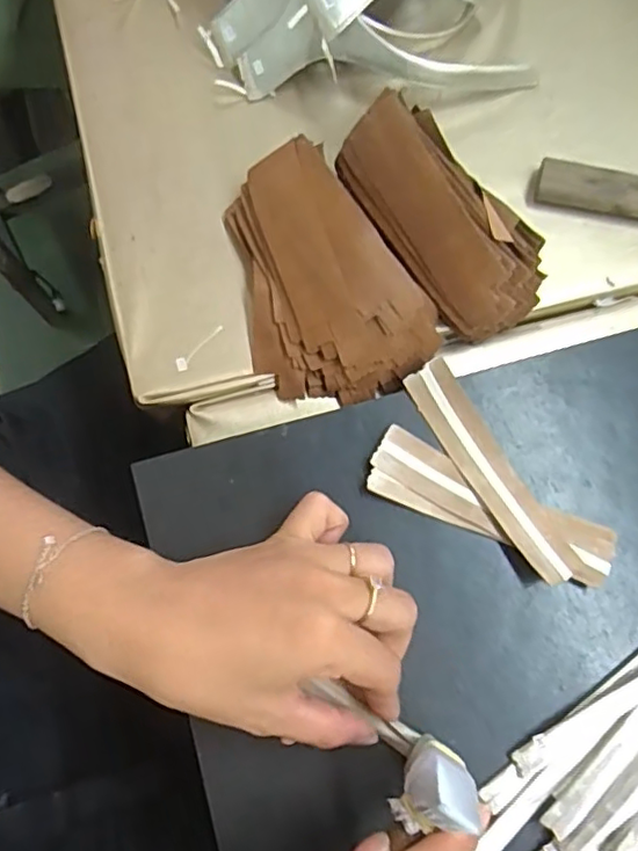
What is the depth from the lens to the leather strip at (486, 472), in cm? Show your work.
Edges: (420, 369), (564, 581)
Real span across the line of sight ≈ 12.7 cm
Apparent span = √((564 − 420)² + (581 − 369)²) = 256 px
Focal length ≈ 660 px
Depth = focal length × real span ÷ apparent span = 660 × 12.7 ÷ 256 = 32.7 cm
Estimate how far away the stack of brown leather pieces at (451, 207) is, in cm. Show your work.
Edges: (356, 124), (526, 317)
Real span across the line of sight ≈ 13.7 cm
Apparent span = √((526 − 356)² + (317 − 124)²) = 257 px
Depth = focal length × real span ÷ apparent span = 660 × 13.7 ÷ 257 = 35.2 cm
